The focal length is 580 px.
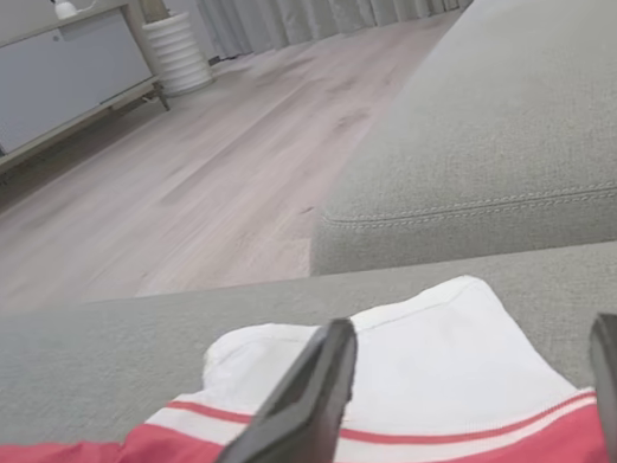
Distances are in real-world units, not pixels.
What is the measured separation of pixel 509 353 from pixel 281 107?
2321 millimetres

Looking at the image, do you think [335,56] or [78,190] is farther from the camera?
[335,56]

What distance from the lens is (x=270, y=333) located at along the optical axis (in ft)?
0.870

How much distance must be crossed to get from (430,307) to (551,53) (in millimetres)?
456

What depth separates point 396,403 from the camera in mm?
204

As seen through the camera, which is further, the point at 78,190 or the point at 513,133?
the point at 78,190

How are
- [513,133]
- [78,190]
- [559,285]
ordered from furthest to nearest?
[78,190] → [513,133] → [559,285]

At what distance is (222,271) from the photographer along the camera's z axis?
4.285 ft

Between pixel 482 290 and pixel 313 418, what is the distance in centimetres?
17.6

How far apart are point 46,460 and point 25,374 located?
0.373 feet

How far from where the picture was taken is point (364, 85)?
2.372 metres

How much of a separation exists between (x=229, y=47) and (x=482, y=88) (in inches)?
139.92

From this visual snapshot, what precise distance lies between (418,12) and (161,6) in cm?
134.2

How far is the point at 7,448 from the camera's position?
0.861 feet

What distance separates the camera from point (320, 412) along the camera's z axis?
0.282 feet

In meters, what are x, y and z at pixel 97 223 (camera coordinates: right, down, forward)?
(-0.578, -0.016, 1.875)

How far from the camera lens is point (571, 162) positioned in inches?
16.45

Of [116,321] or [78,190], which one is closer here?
[116,321]

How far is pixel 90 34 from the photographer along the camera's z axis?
107.66 inches

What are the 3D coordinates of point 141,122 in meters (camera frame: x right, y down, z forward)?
(-0.731, -0.487, 3.012)

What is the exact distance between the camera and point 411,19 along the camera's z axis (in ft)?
11.240

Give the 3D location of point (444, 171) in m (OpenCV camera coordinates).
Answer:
(0.111, -0.051, 0.478)

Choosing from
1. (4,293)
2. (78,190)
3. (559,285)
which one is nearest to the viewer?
(559,285)
